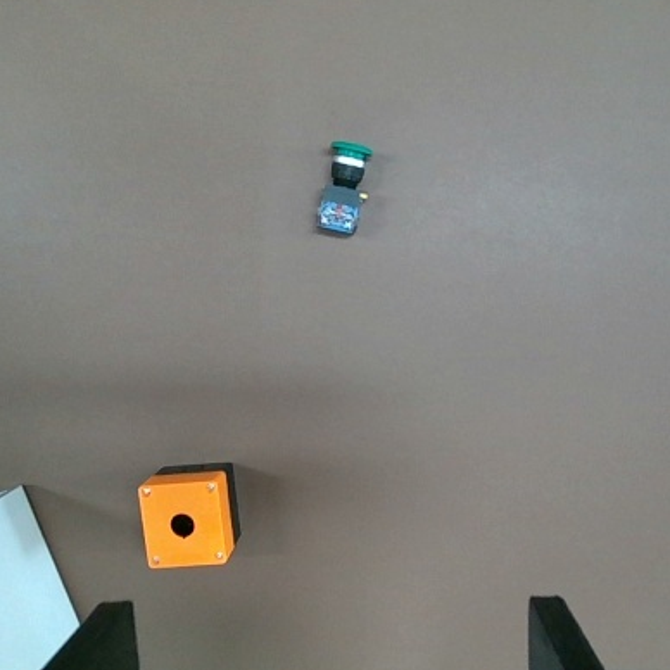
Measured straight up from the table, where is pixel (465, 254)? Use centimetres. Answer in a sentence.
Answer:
Its height is 0.0 cm.
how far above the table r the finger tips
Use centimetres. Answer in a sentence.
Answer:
I'd estimate 47.8 cm.
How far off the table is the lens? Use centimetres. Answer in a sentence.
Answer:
The camera is at 63.2 cm.
